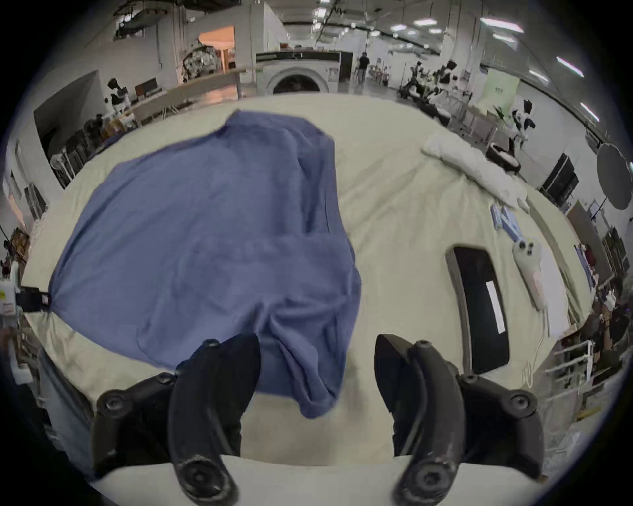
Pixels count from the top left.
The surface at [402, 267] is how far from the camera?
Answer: 0.189 m.
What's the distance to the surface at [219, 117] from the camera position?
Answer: 0.453 m.
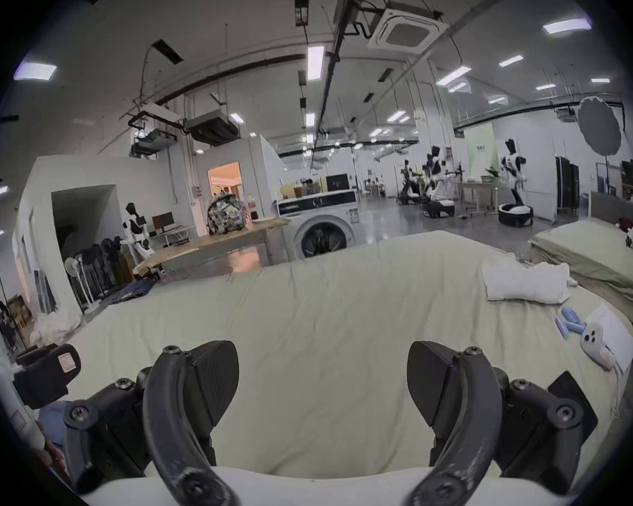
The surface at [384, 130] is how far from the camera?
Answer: 6.703 m.
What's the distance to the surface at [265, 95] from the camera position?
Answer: 5.623 m.
